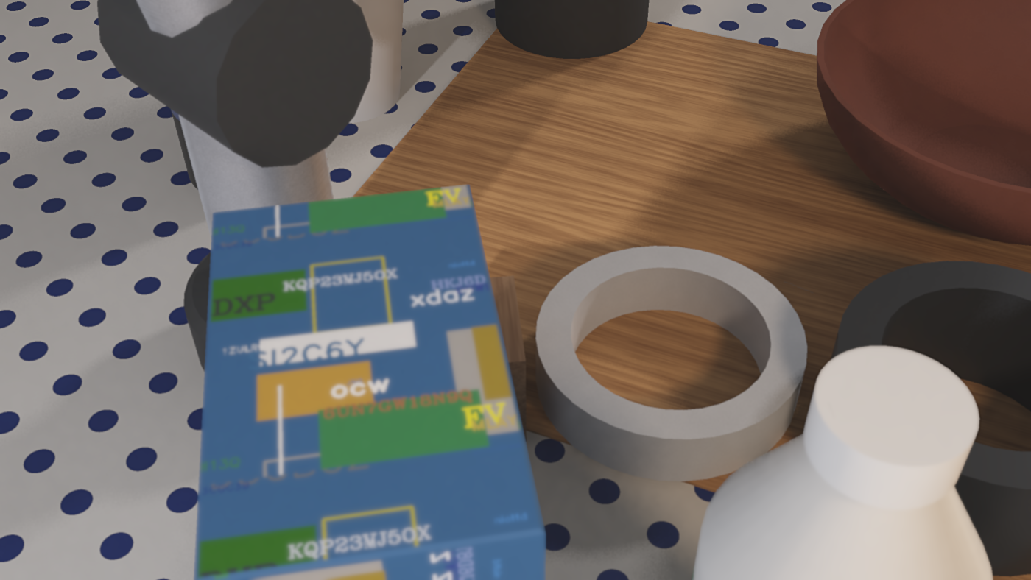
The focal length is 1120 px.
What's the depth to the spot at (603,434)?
40.2 cm
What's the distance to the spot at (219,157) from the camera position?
37.0 cm
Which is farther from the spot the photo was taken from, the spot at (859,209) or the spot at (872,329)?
the spot at (859,209)
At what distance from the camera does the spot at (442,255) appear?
24.6 cm
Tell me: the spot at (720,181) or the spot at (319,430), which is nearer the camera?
the spot at (319,430)
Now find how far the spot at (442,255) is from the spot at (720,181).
31.4 cm
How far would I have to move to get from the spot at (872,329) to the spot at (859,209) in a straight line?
13.8 cm
